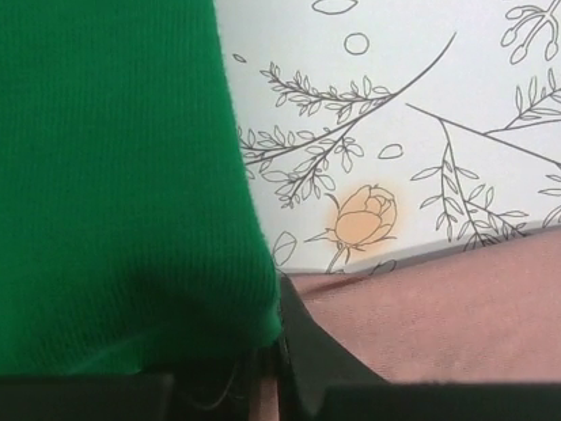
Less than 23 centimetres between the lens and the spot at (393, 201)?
Yes.
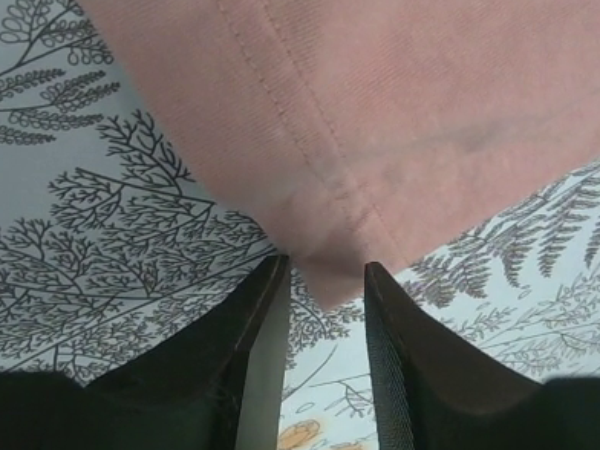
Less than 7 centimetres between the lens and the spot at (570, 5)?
No.
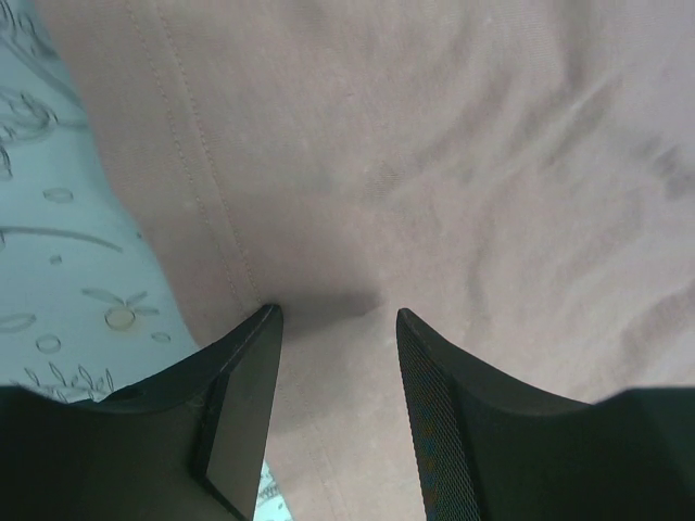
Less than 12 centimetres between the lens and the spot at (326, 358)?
No.
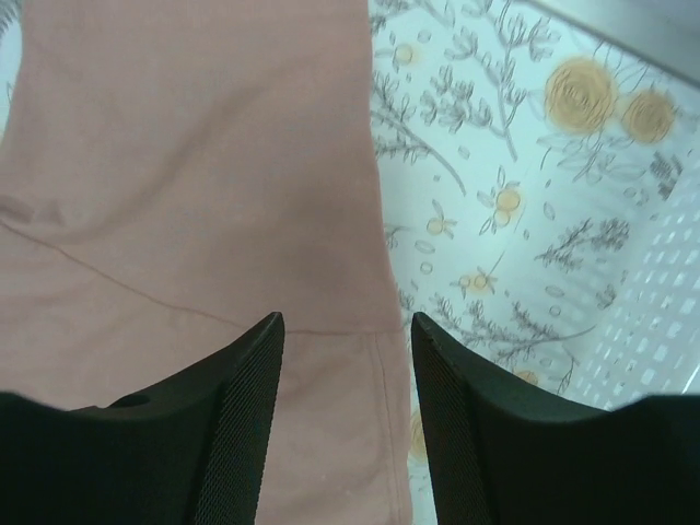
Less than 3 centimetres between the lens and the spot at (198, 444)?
No.
